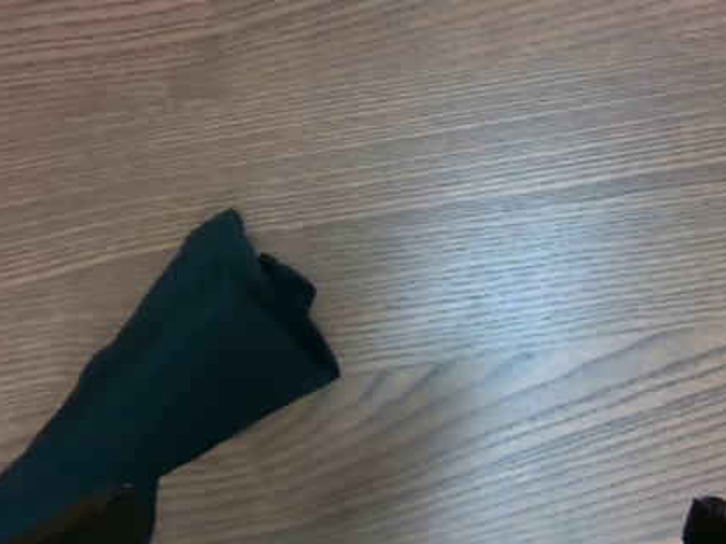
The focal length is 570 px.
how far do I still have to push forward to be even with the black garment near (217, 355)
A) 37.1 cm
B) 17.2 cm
B
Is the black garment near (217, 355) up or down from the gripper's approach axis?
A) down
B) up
A
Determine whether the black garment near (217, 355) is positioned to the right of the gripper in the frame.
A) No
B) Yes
A
